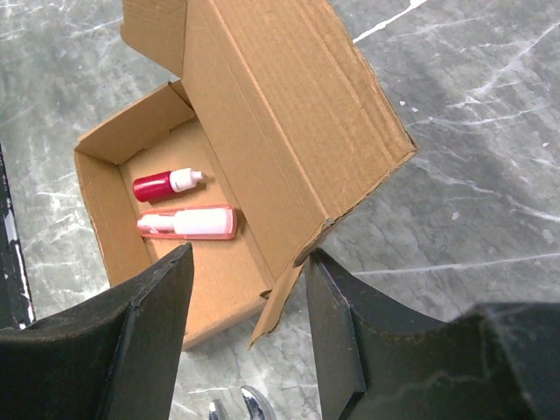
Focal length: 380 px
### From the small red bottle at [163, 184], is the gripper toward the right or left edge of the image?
right

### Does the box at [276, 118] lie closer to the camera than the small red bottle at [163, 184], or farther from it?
closer

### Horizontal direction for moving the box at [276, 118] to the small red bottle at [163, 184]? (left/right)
left

